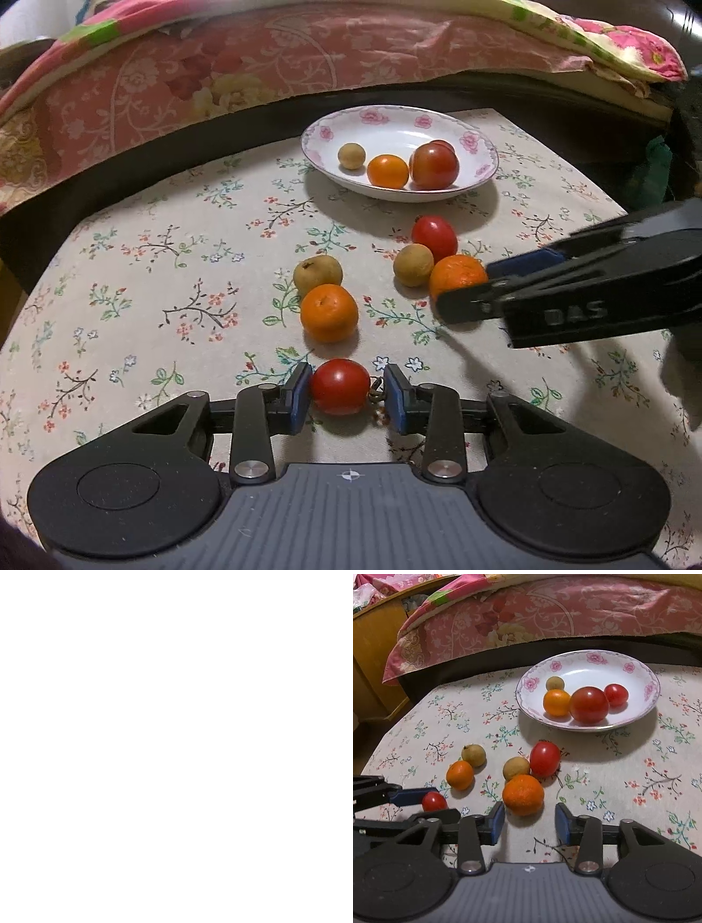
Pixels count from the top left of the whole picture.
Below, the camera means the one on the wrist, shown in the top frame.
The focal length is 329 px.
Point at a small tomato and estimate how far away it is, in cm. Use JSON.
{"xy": [340, 386], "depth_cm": 12.7}
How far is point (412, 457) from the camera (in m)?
0.14
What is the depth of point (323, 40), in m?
0.26
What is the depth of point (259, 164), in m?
0.30
